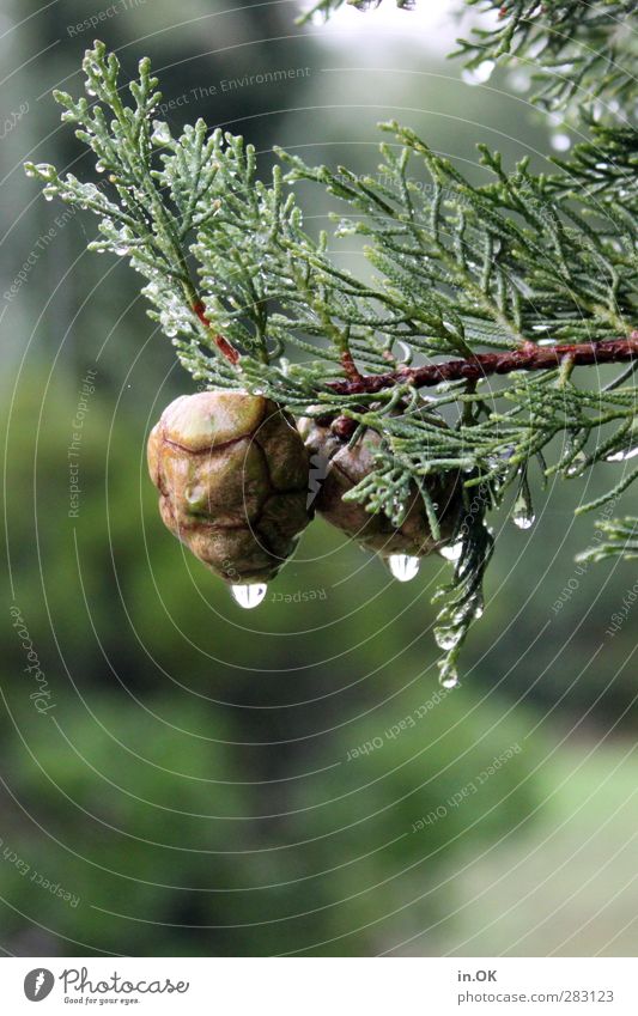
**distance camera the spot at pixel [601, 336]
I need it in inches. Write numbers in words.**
ten inches

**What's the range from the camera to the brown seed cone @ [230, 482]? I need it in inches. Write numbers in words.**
nine inches

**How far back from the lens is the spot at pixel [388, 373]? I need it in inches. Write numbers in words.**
ten inches

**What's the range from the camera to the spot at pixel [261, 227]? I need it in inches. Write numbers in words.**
ten inches

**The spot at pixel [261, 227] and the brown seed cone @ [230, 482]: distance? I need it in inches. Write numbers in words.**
two inches

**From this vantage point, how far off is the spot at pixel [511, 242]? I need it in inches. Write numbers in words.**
ten inches

